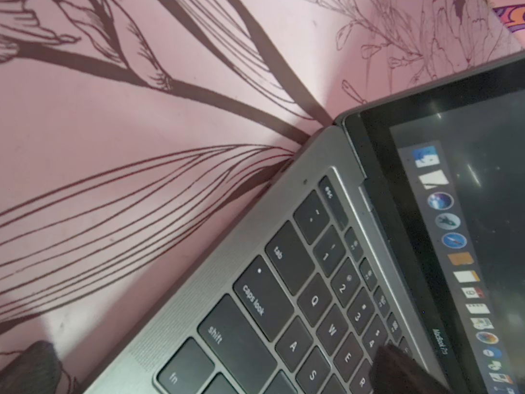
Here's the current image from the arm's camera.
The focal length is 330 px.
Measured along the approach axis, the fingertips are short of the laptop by 5.5 cm.
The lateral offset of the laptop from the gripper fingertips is 11.3 cm right.
